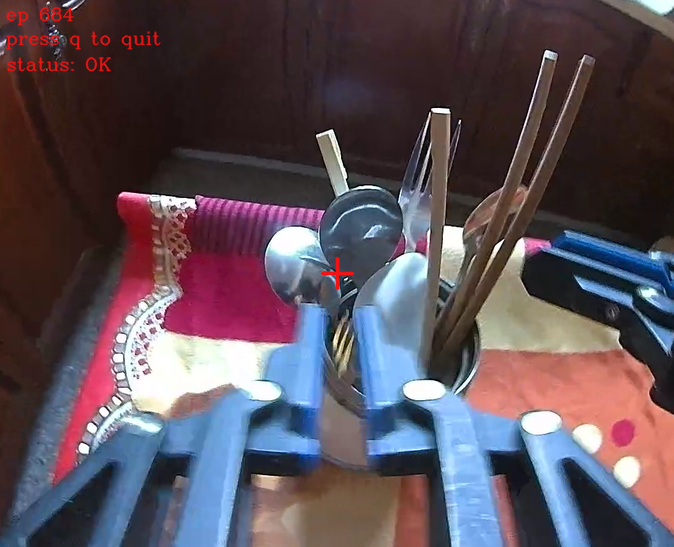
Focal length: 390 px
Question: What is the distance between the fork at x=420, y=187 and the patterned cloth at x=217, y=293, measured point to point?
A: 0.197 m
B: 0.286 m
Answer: A

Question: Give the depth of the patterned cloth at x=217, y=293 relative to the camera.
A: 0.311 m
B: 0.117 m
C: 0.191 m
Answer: A

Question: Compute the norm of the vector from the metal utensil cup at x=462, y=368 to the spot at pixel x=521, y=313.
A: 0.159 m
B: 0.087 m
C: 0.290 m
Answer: A

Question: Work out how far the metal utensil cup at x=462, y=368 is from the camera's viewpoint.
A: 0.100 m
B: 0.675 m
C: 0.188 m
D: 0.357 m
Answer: C

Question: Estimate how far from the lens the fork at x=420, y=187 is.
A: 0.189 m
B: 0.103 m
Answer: A

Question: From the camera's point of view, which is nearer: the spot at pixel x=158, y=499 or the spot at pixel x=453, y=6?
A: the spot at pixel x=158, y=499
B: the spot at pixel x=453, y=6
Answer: A

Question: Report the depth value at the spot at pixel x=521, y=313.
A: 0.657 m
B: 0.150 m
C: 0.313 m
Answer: C

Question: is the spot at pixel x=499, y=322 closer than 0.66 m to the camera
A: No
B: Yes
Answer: B

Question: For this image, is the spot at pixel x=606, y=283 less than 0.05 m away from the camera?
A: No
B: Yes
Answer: A

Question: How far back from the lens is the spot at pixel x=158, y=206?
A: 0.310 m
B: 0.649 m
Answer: A

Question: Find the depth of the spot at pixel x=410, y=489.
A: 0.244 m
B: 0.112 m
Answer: A

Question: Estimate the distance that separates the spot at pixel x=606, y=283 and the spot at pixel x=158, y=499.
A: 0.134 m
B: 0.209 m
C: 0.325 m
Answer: A

